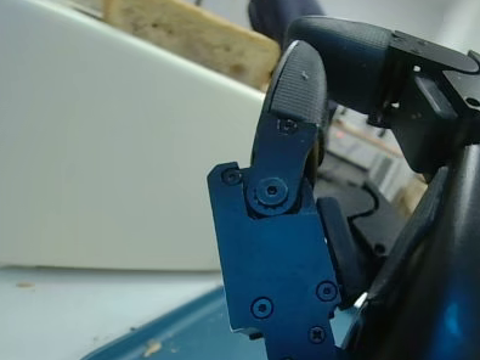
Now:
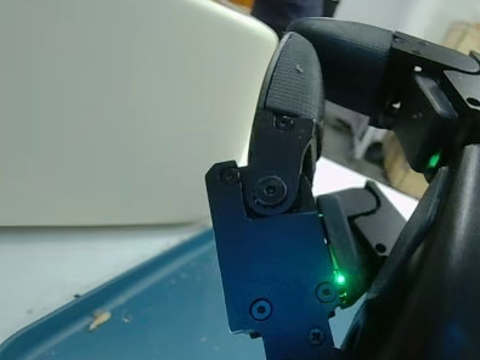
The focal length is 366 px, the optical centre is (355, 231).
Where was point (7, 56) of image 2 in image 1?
[103, 131]
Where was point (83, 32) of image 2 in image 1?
[162, 114]
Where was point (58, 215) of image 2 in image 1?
[120, 260]
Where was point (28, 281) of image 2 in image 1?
[94, 314]
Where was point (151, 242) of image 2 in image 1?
[193, 286]
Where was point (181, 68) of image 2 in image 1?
[233, 142]
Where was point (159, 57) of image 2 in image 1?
[217, 133]
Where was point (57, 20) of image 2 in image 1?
[144, 105]
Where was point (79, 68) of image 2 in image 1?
[155, 141]
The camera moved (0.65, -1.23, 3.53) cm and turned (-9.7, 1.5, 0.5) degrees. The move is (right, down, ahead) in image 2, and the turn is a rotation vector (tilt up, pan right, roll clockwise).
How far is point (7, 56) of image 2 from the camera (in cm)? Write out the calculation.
Same point in image 1: (103, 131)
Lens distortion: too large to triangulate
Depth ≈ 17.3 cm
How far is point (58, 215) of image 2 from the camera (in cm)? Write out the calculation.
Same point in image 1: (120, 260)
Lens distortion: small
With the camera's turn undone = (120, 260) rotated by (9.7, -1.5, -0.5) degrees = (106, 200)
Disparity in x = 106 - 58 = 48 px
Pixels from centre = 106 - 355 = -249 px
Depth = (focal length × move right - pixels from centre × move ahead) / disparity = (366 × 0.65 - (-249) × 3.53) / 48 = (237.9 - (-878.97)) / 48 = 1116.87 / 48 = 23.3 cm
